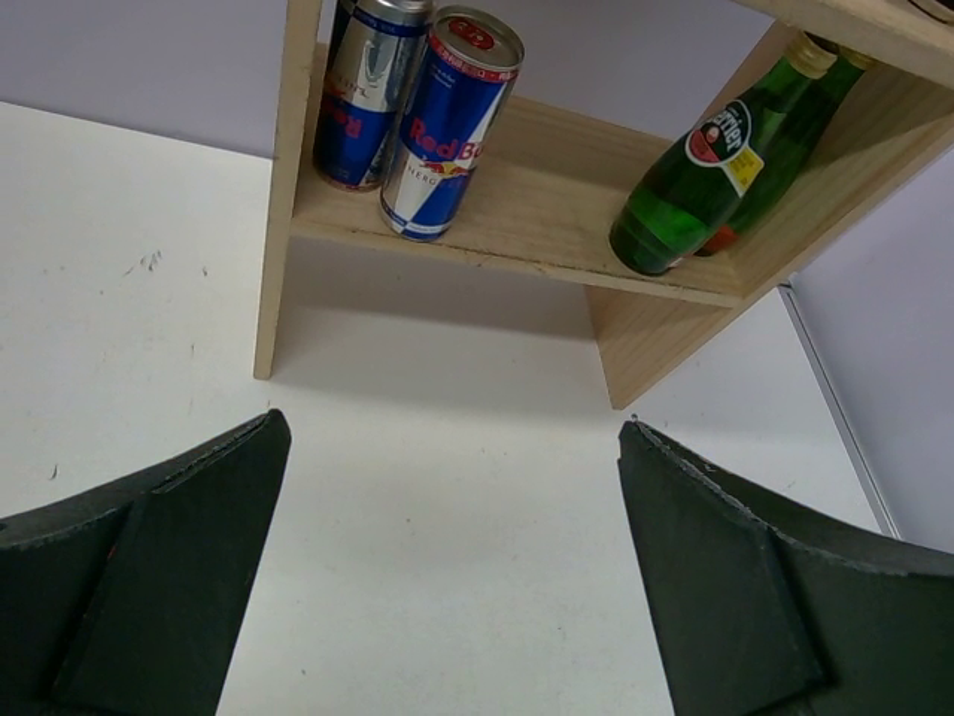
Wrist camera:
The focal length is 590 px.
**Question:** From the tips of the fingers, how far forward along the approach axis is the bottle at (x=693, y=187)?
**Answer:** approx. 26.2 centimetres

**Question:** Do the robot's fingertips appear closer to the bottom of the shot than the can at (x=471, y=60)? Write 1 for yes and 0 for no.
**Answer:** 1

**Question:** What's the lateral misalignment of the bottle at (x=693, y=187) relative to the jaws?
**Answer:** right 15.1 centimetres

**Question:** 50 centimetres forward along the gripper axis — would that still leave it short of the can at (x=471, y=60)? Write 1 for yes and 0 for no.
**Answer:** 0

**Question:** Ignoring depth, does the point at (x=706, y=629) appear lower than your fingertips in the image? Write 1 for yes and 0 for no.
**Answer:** 1

